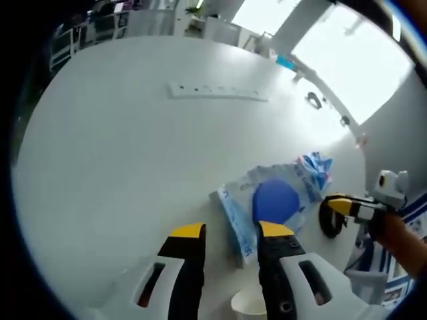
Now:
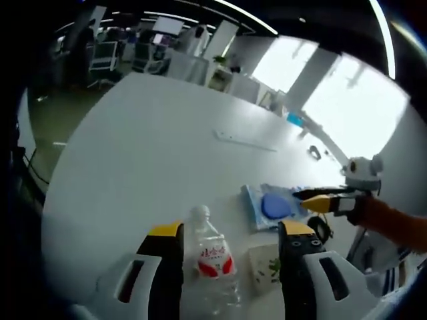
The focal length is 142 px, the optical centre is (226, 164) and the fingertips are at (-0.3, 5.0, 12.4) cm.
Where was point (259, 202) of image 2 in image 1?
[249, 205]
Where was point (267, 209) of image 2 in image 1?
[263, 210]
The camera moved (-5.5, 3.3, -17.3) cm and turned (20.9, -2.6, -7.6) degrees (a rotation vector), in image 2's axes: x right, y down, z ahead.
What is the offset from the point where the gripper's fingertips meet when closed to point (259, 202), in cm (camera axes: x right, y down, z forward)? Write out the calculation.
Match in image 1: (249, 205)
Lens distortion: small
With the camera's turn undone = (249, 205) rotated by (-20.9, 2.6, 7.6) degrees = (250, 276)
Disparity in y = 276 - 202 = 74 px
Pixels from centre = 276 - 164 = 112 px
Depth = (focal length × move down - pixels from centre × move ahead) / disparity = (142 × 3.3 - 112 × (-17.3)) / 74 = (468.6 - (-1937.6)) / 74 = 2406.2 / 74 = 32.5 cm
Right of the camera ≈ 7.9 cm
Down from the camera ≈ 9.2 cm
From the fingertips = (right, down, depth) - fingertips = (7.9, 9.2, 32.5) - (-0.3, 5.0, 12.4) = (8.2, 4.2, 20.1) cm
Is that point where the fingertips would close? no
